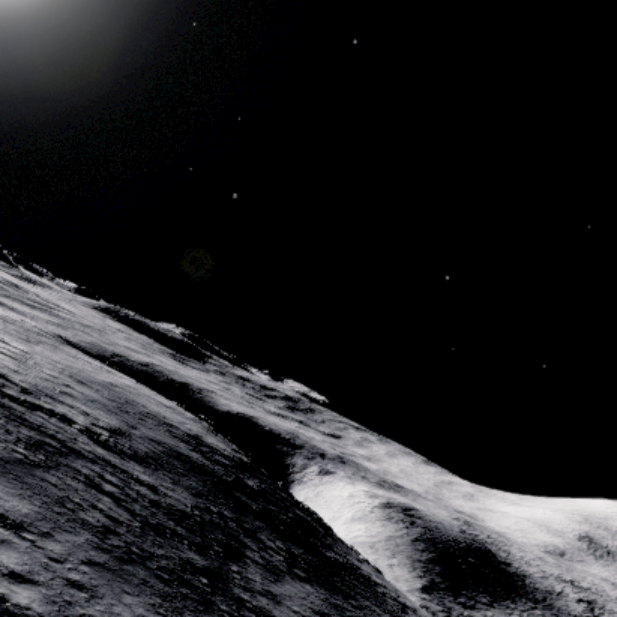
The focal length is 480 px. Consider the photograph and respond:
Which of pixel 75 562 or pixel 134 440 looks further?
pixel 134 440

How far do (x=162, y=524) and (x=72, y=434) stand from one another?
5.19 m

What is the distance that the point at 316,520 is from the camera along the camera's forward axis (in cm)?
3368

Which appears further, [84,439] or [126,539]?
[84,439]

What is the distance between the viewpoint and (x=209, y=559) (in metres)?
14.5

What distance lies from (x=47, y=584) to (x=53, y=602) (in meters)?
0.48

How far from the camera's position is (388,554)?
7407 cm

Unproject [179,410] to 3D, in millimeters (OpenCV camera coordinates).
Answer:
(-9943, 7981, 34881)

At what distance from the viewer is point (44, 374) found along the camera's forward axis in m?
22.0

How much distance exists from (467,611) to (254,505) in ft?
191

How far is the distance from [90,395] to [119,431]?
4.03 m

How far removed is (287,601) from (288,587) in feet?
4.10

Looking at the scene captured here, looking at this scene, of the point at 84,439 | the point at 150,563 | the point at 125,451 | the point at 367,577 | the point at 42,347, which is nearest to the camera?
the point at 150,563

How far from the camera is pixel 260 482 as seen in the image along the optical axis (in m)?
29.5

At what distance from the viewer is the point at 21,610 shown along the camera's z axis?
7.10 meters

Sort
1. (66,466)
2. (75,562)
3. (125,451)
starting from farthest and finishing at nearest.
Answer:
(125,451) → (66,466) → (75,562)

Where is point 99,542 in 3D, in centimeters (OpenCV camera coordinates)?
(-524, 591, 1090)

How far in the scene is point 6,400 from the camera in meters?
15.8

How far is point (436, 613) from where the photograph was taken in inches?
2311

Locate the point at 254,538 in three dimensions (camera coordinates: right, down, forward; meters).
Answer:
(-2.38, 9.95, 19.45)

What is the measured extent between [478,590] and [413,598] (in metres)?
20.6

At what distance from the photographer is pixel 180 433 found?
27.6 meters

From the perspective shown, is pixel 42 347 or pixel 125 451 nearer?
pixel 125 451
